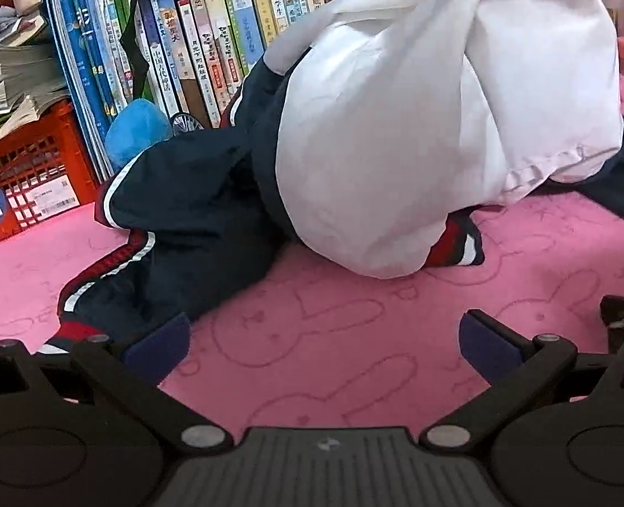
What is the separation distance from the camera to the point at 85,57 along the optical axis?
0.388 meters

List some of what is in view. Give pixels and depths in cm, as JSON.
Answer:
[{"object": "pink bunny-print cloth", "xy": [329, 331], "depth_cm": 22.6}]

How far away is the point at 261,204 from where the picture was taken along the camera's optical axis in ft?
1.003

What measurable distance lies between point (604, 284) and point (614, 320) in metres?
0.059

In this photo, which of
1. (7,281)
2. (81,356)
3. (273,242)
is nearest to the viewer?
(81,356)

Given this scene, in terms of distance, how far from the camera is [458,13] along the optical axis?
0.141 metres

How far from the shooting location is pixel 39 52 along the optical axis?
1.222ft

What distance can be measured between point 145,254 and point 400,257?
203 millimetres

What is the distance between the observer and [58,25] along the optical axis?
0.353 m

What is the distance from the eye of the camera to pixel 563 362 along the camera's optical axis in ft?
0.262

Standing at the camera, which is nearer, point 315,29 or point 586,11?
point 586,11

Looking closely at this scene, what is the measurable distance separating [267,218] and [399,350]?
5.57 inches

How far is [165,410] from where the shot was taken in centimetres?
7.0

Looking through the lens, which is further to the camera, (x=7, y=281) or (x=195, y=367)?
(x=7, y=281)

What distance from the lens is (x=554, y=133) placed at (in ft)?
0.677

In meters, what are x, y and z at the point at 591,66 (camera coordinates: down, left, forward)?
(-0.100, -0.156, 0.175)

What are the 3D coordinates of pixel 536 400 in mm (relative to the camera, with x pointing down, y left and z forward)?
(31, -45, 72)

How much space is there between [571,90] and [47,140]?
0.507 metres
